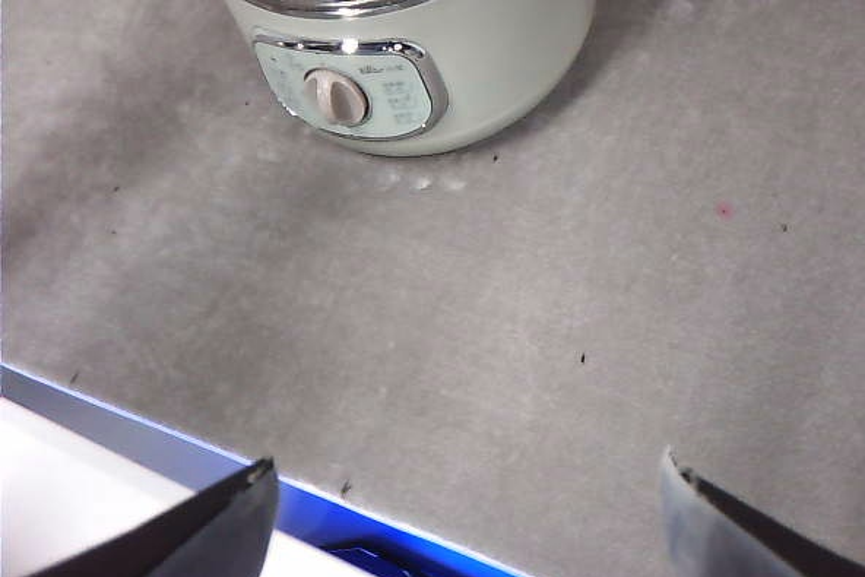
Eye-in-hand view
<question>What's the depth to the pot at (498, 88), in inches? Leave out the unit.</question>
<answer>16.1</answer>
<question>Q: in the tool frame, how should the end effector translate to align with the pot at (498, 88), in inches? Leave out the unit. Count right and down as positive.</question>
<answer>[+0.5, -2.9]</answer>
